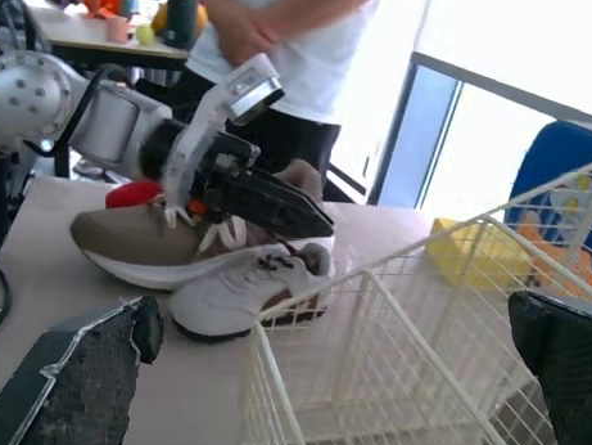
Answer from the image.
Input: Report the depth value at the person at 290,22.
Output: Looks like 88.0 centimetres.
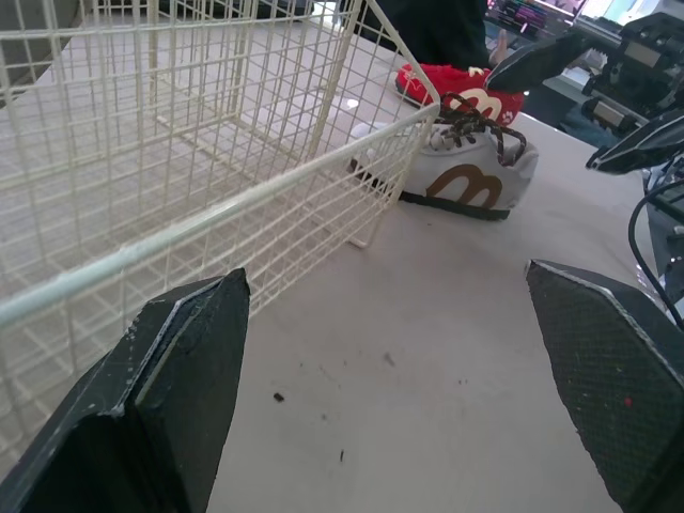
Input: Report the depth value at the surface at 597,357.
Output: Looks like 7.3 centimetres.
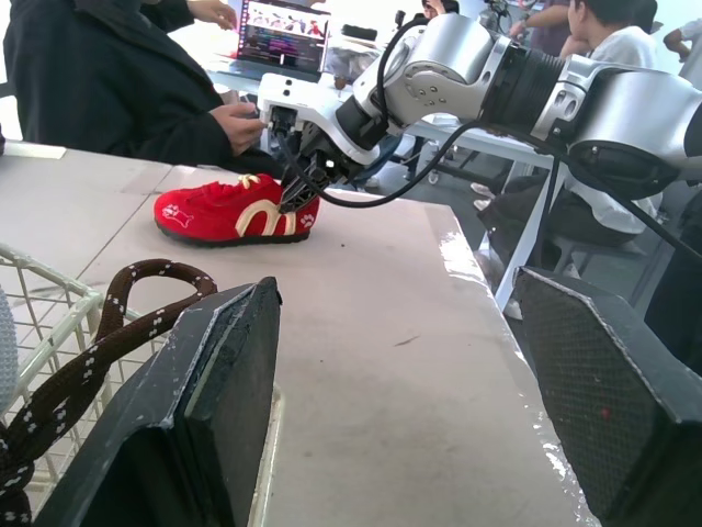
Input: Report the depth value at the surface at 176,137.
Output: Looks like 80.9 centimetres.
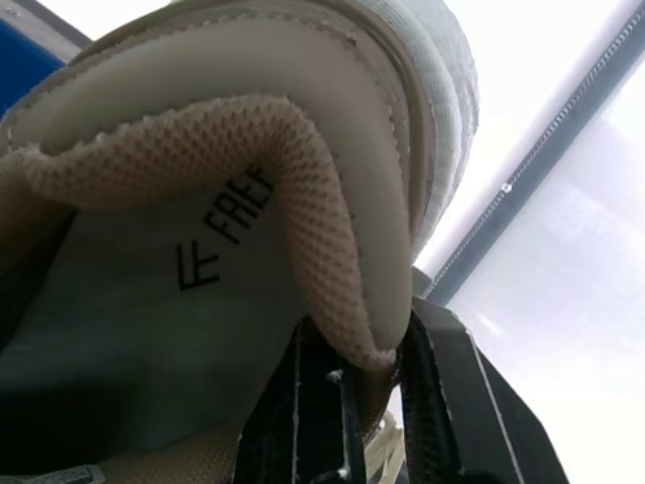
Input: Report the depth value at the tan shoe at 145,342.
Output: Looks like 10.7 centimetres.
